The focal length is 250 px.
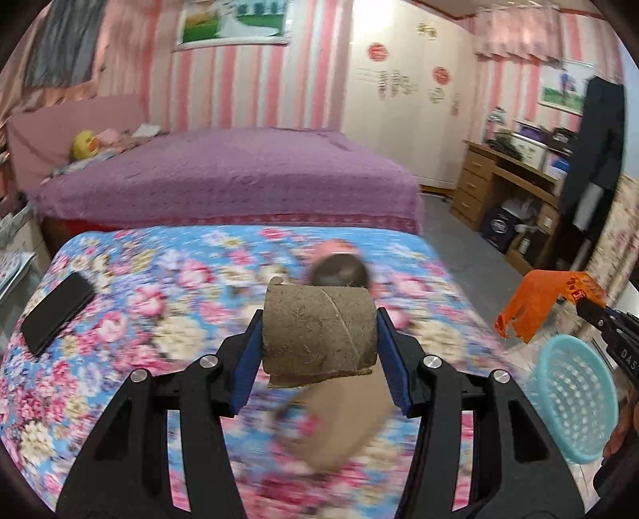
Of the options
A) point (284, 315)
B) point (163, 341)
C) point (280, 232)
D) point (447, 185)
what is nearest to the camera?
point (284, 315)

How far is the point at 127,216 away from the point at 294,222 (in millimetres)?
734

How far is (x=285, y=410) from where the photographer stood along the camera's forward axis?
0.597ft

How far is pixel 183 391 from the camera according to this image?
0.055 metres

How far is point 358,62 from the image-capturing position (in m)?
1.737

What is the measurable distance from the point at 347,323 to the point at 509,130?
260.1cm

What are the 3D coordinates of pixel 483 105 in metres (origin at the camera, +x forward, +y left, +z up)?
(1.983, -1.886, 1.716)

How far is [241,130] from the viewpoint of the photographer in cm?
199.9

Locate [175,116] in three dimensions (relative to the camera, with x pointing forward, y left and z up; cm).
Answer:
(215.9, 165.0, 158.4)

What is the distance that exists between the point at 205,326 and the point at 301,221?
76.7 cm

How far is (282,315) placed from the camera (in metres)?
0.106

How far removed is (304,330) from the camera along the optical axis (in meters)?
0.103

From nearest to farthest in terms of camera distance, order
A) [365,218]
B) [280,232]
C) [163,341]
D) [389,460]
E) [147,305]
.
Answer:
[389,460] → [163,341] → [147,305] → [280,232] → [365,218]

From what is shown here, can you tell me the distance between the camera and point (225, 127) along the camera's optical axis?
2.388 metres

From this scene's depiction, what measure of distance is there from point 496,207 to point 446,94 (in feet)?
4.454

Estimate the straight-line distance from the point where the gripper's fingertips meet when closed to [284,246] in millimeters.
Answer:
254

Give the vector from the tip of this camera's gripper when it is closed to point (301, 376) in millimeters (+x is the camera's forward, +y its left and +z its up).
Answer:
(-28, 8, -21)

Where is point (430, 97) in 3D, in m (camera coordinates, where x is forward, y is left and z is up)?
(1.992, -1.156, 1.629)

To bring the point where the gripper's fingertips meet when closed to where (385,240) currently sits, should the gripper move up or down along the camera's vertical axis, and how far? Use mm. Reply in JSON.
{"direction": "up", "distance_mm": 58}

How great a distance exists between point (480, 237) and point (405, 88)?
1588mm

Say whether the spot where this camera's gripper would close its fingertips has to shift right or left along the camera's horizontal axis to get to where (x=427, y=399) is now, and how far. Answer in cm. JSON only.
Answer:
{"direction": "right", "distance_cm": 3.2}

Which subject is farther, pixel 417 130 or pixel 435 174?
pixel 435 174

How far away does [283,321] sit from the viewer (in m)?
0.104

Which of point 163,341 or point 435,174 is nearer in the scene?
point 163,341

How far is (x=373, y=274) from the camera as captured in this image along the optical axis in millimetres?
349

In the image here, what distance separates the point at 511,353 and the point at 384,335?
116.1 cm
